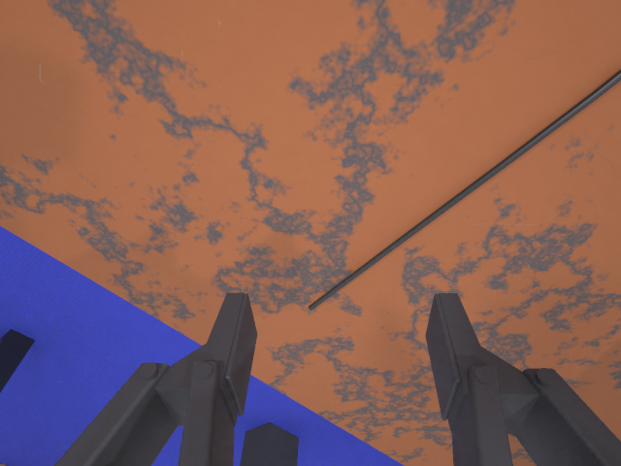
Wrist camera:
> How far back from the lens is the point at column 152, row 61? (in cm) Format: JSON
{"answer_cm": 19.5}
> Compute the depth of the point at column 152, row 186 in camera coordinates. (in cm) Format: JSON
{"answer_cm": 24.3}
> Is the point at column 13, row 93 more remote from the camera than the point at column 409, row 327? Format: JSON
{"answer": false}
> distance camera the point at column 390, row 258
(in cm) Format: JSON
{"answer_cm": 27.3}
